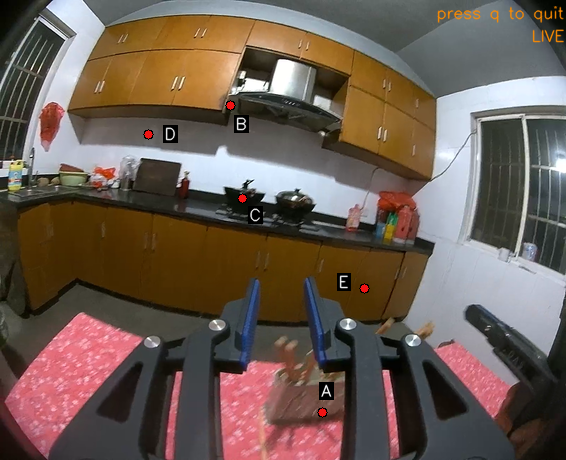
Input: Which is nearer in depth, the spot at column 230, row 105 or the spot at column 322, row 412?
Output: The spot at column 322, row 412.
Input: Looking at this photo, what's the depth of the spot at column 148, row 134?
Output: ~1.56 m.
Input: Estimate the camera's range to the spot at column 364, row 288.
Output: ~1.61 m.
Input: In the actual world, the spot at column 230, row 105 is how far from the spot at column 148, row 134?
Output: ~0.81 m.
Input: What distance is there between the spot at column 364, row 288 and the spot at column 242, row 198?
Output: ~1.16 m.
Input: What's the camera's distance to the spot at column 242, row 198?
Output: ~1.47 m.
